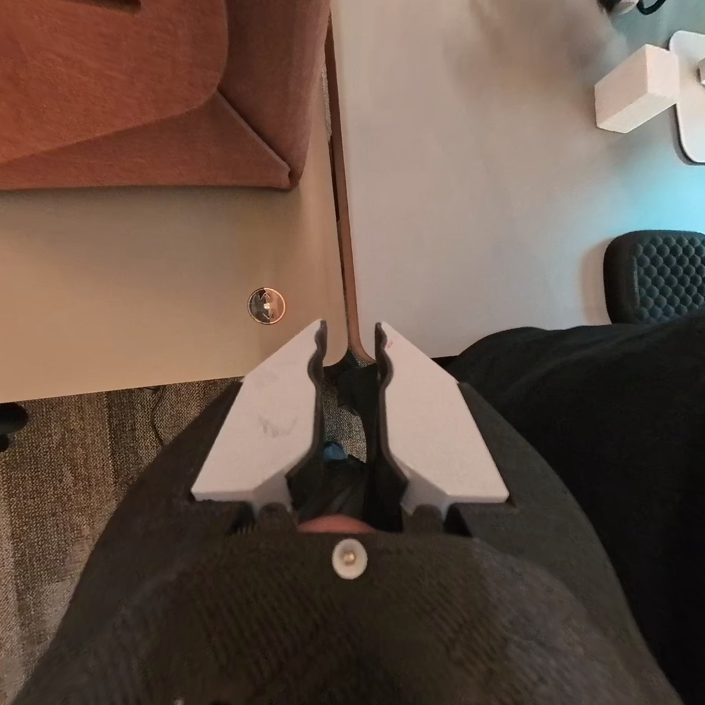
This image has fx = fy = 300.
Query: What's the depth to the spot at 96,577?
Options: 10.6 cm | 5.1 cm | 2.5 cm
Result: 5.1 cm
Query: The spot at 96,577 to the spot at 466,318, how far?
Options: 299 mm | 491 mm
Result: 299 mm
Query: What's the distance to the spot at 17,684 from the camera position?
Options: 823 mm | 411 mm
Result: 823 mm
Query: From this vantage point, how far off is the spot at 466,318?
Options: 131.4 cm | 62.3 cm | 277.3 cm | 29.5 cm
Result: 29.5 cm
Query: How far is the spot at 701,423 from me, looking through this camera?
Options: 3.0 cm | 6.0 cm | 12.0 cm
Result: 12.0 cm
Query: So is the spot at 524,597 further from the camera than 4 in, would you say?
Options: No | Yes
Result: No
